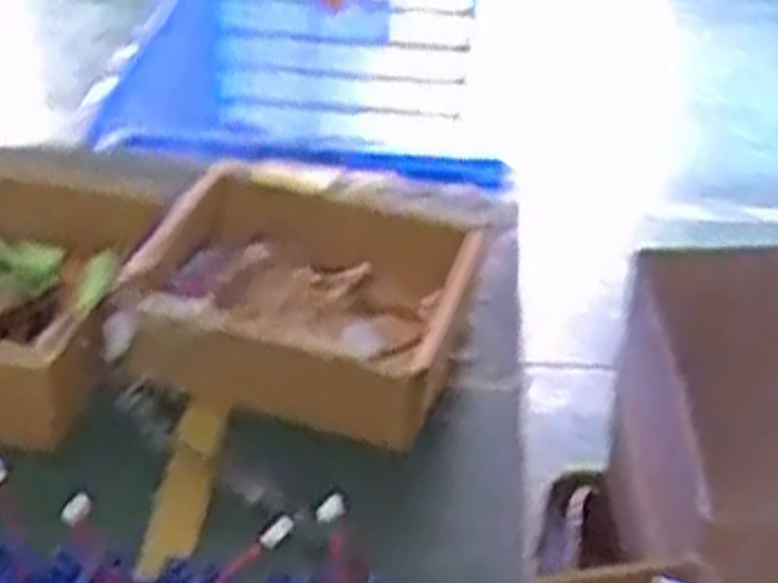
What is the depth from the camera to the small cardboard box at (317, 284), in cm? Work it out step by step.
Edge pixels: (128, 260), (456, 347)
Real size parallel to the image plane ≈ 18.0 cm
Apparent size = √((456 - 128)² + (347 - 260)²) = 339 px
Focal length ≈ 1390 px
Depth = focal length × real size / apparent size = 1390 × 18.0 / 339 = 73.8 cm
